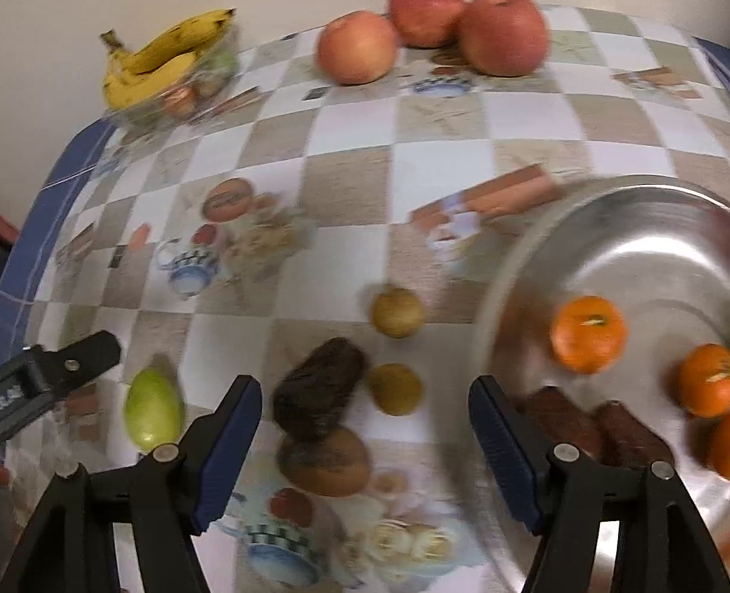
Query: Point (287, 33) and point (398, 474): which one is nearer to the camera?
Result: Point (398, 474).
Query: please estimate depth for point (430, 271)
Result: 19.5cm.
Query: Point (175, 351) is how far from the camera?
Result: 22.3cm.
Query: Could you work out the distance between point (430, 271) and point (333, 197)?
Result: 8.4cm.
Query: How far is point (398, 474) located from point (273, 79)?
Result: 37.8cm.
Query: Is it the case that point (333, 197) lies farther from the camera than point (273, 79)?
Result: Nope.
